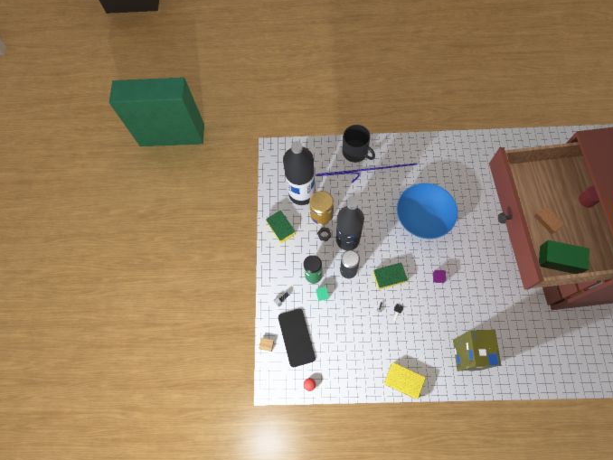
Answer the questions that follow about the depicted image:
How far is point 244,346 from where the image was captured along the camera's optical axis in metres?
2.25

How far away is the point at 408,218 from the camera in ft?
5.09

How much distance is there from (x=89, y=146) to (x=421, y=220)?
1954 millimetres

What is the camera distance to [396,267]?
147.6cm

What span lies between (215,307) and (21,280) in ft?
3.25

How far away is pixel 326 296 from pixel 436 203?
0.47 m

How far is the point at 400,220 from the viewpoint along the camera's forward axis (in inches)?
59.22

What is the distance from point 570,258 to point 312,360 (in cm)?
72.6

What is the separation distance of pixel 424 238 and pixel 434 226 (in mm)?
83

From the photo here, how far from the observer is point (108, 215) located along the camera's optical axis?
8.223ft

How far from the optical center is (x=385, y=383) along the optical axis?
4.470 feet

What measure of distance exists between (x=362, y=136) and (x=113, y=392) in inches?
62.97

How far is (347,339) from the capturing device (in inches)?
56.56

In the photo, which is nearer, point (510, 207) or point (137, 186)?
point (510, 207)

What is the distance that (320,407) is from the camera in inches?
84.83

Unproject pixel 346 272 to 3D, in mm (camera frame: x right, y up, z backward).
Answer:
(118, -124, -1430)

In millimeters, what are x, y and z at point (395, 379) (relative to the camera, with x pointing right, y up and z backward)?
(248, -414, -1364)

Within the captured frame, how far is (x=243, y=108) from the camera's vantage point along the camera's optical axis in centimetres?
269.8

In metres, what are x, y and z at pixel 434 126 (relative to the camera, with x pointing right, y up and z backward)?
(0.691, 0.557, -2.613)

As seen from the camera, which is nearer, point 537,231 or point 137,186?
point 537,231
